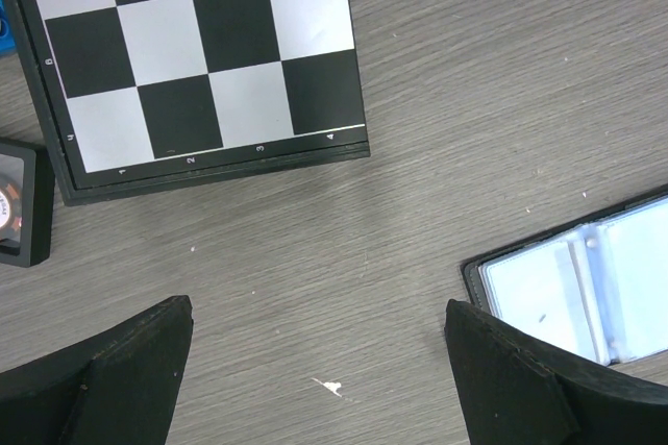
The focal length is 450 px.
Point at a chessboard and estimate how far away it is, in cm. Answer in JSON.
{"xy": [194, 91], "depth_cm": 21.7}
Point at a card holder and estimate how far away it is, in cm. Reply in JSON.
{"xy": [615, 286], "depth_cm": 27.4}
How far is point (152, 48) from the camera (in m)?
0.212
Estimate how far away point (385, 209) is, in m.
0.271
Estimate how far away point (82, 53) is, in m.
0.212
